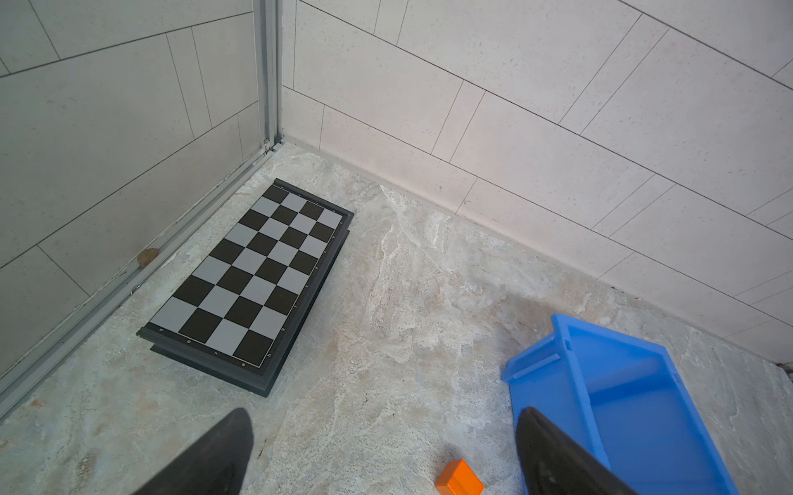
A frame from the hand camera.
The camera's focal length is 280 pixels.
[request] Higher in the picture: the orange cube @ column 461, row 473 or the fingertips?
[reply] The fingertips.
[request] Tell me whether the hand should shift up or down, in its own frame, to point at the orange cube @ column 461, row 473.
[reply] down
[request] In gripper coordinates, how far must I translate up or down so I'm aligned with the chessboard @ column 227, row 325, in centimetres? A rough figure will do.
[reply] down: 9
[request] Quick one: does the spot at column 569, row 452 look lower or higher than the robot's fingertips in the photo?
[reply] Lower.
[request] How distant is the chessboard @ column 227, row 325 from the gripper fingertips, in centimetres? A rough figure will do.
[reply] 23
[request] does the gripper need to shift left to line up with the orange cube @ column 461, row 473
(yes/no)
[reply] No.
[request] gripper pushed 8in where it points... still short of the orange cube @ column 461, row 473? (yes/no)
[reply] No.
